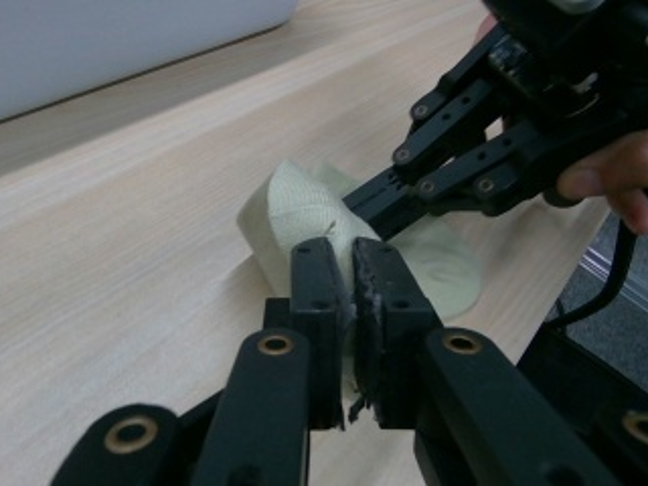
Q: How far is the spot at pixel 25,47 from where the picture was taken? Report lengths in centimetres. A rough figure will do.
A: 18 cm.
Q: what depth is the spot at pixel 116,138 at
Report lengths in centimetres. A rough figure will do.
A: 22 cm.
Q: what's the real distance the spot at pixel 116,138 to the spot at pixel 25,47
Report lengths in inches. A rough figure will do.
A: 2 in.
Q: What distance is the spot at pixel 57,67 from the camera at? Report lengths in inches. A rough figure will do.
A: 8 in.
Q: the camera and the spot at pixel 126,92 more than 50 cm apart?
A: No.
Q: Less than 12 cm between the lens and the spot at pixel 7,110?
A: No.
